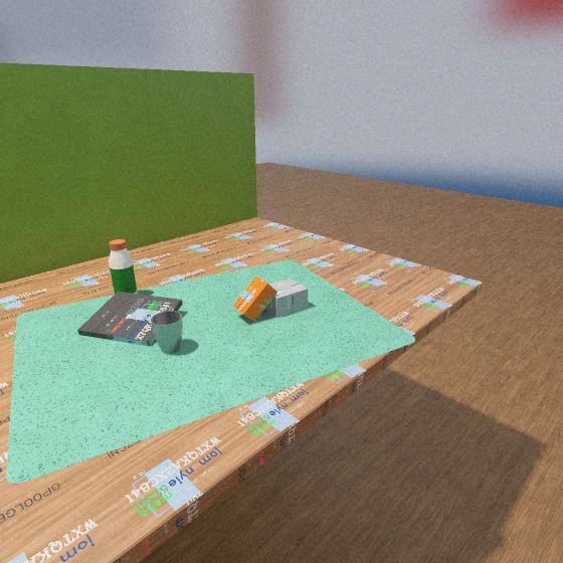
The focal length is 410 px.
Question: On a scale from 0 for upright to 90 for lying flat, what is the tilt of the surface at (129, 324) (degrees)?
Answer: 82

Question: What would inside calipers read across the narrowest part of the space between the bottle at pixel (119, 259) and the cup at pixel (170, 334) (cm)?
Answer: 18.9

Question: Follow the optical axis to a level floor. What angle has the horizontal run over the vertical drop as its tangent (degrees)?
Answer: 66

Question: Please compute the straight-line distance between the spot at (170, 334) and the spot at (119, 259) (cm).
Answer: 24.6

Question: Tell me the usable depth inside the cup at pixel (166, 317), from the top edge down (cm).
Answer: 5.4

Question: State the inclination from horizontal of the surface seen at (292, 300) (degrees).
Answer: 89

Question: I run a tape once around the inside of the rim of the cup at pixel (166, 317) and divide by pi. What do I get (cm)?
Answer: 4.4

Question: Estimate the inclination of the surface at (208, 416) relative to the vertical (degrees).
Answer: 89

